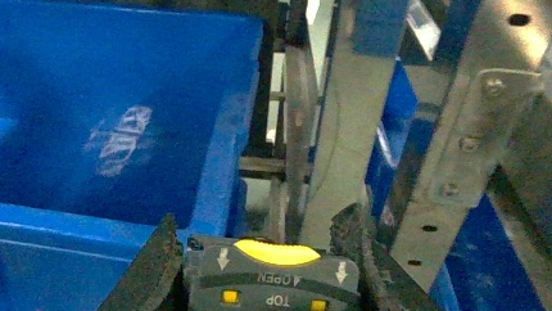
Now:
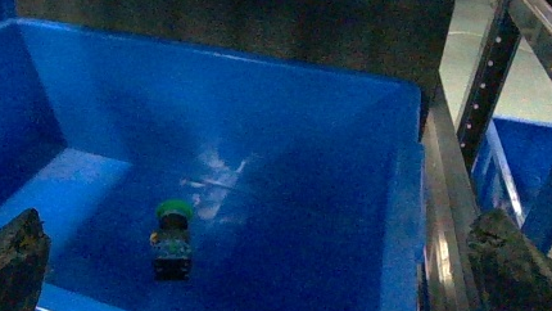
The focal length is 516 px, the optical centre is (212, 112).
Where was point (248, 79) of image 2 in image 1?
[115, 26]
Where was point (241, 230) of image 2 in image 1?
[124, 165]
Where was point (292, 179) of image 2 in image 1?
[166, 115]
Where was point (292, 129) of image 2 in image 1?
[160, 69]
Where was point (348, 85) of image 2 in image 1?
[202, 23]
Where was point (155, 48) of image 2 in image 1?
[26, 5]
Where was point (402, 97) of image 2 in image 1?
[248, 29]
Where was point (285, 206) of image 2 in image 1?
[163, 141]
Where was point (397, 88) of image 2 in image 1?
[243, 22]
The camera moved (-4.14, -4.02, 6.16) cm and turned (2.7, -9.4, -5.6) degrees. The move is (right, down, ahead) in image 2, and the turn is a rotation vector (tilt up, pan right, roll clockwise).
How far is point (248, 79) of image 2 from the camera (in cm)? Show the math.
Same point in image 1: (115, 26)
Lens distortion: small
With the camera's turn undone = (115, 26) rotated by (-2.7, 9.4, 5.6) degrees = (208, 47)
Shift in x = 208 - 248 = -40 px
Pixels from centre = 208 - 212 = -4 px
Depth = (focal length × move right - pixels from centre × move ahead) / shift = (516 × (-4.14) - (-4) × 6.16) / (-40) = (-2136.24 - (-24.64)) / (-40) = -2111.6 / (-40) = 52.8 cm
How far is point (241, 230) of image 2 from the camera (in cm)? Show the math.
Same point in image 1: (124, 165)
Lens distortion: small
With the camera's turn undone = (124, 165) rotated by (-2.7, 9.4, 5.6) degrees = (203, 184)
Shift in y = 184 - 230 = -46 px
Pixels from centre = 184 - 112 = 72 px
Depth = (focal length × move down - pixels from centre × move ahead) / shift = (516 × (-4.02) - 72 × 6.16) / (-46) = (-2074.32 - 443.52) / (-46) = -2517.84 / (-46) = 54.7 cm
